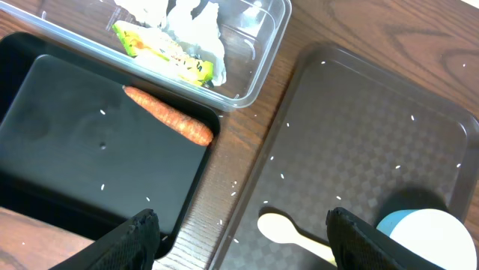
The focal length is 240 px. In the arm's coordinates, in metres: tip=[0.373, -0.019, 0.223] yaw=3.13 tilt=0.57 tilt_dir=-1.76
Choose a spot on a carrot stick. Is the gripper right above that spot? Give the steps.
Carrot stick: at (187, 126)
Going straight down, the gripper lands at: (219, 179)
Offset right in the picture ~ -0.042 m
Offset up in the picture ~ 0.066 m
Picture right, in the arm's axes = (cos(yaw), sin(yaw)) = (cos(3.13), sin(3.13)) = (-1.000, 0.012)
Picture up, in the arm's axes = (-sin(yaw), cos(yaw)) = (-0.012, -1.000)
Move = offset right * picture right + offset up * picture up = -0.042 * (-1.000, 0.012) + 0.066 * (-0.012, -1.000) = (0.041, -0.067) m
Target = tip + move = (0.373, -0.019) + (0.041, -0.067) = (0.414, -0.086) m
Distance to move = sqrt(0.041**2 + (-0.067)**2) = 0.079 m
Lined up (within 0.02 m)? 0.079 >= 0.02, so no
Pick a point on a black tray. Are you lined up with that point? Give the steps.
Black tray: at (84, 142)
Going straight down, the gripper lands at: (219, 179)
Offset right in the picture ~ -0.175 m
Offset up in the picture ~ 0.045 m
Picture right, in the arm's axes = (cos(yaw), sin(yaw)) = (cos(3.13), sin(3.13)) = (-1.000, 0.012)
Picture up, in the arm's axes = (-sin(yaw), cos(yaw)) = (-0.012, -1.000)
Move = offset right * picture right + offset up * picture up = -0.175 * (-1.000, 0.012) + 0.045 * (-0.012, -1.000) = (0.174, -0.047) m
Target = tip + move = (0.373, -0.019) + (0.174, -0.047) = (0.547, -0.066) m
Distance to move = sqrt(0.174**2 + (-0.047)**2) = 0.180 m
Lined up (within 0.02 m)? 0.180 >= 0.02, so no
